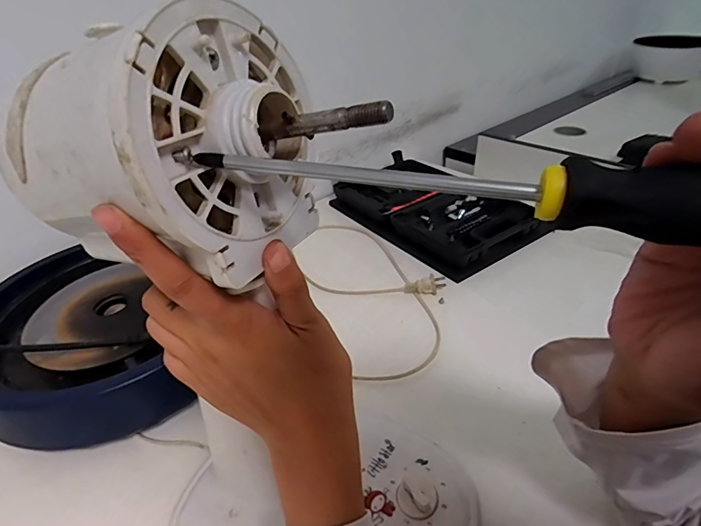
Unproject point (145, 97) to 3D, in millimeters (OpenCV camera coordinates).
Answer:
(-69, -55, 142)

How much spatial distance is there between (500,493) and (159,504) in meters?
0.300

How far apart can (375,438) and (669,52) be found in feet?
5.659

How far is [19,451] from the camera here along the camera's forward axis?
0.396 m

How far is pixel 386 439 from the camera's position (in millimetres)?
364

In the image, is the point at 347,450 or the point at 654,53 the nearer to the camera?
the point at 347,450

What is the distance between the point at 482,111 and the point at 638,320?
148.4 centimetres

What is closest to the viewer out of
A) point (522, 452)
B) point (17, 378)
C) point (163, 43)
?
point (163, 43)

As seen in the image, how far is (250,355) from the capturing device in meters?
0.208

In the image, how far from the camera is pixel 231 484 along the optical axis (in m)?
0.326

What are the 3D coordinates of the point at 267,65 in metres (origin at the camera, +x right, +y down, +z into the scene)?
(-0.038, -0.089, 0.192)

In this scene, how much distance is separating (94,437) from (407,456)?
296 millimetres

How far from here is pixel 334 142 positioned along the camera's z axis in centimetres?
87.6

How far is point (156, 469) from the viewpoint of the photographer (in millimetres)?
398

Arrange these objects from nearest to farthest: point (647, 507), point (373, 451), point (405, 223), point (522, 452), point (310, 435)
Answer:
point (310, 435) → point (647, 507) → point (373, 451) → point (522, 452) → point (405, 223)

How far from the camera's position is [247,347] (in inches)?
8.15

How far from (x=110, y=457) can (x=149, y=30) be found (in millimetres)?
406

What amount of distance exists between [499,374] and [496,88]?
3.839 ft

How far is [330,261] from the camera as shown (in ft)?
2.289

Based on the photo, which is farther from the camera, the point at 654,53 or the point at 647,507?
the point at 654,53

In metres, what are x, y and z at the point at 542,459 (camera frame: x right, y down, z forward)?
(0.177, 0.181, 0.391)

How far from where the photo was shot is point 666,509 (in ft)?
0.902

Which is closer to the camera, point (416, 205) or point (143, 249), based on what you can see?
point (143, 249)
